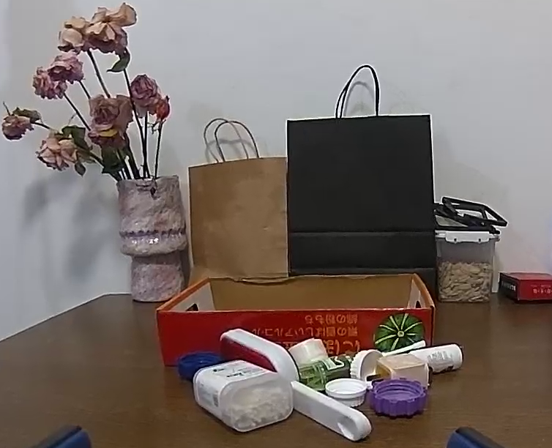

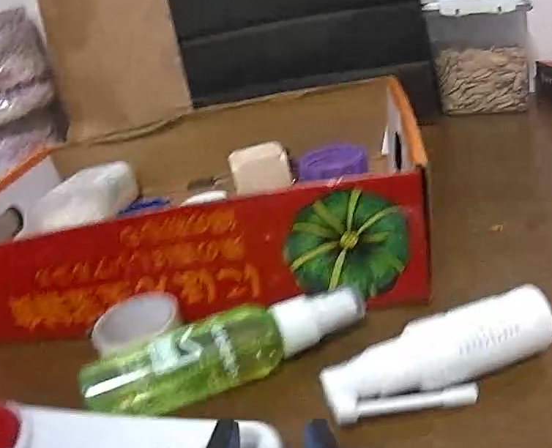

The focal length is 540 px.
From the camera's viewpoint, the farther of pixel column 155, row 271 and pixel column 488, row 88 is pixel column 488, row 88.
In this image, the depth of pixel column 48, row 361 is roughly 28.5 centimetres.
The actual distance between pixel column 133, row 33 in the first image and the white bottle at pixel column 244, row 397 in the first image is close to 91.0 centimetres.
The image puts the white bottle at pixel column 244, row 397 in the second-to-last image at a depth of 46.0 centimetres.
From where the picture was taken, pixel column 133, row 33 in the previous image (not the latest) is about 111.0 centimetres away.
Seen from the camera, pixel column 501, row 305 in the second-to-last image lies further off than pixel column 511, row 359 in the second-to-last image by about 24.4 centimetres.
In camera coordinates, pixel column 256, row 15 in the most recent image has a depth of 52.9 centimetres.
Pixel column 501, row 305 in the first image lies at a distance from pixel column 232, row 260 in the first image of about 49.4 centimetres.
